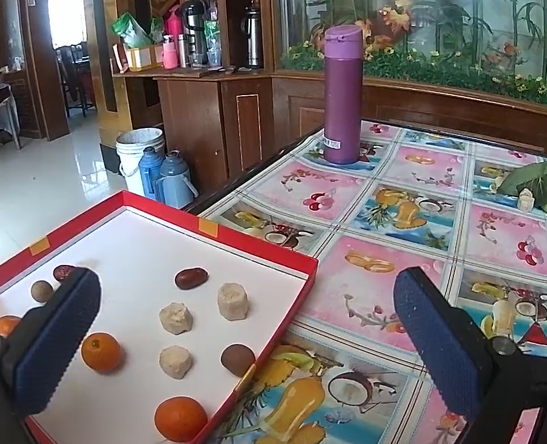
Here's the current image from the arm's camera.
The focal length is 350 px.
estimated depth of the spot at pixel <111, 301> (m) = 0.292
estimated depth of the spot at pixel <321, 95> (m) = 1.415
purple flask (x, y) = <341, 94>
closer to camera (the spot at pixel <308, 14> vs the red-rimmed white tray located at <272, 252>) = red-rimmed white tray located at <272, 252>
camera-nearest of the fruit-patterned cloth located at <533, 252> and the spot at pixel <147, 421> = spot at pixel <147, 421>
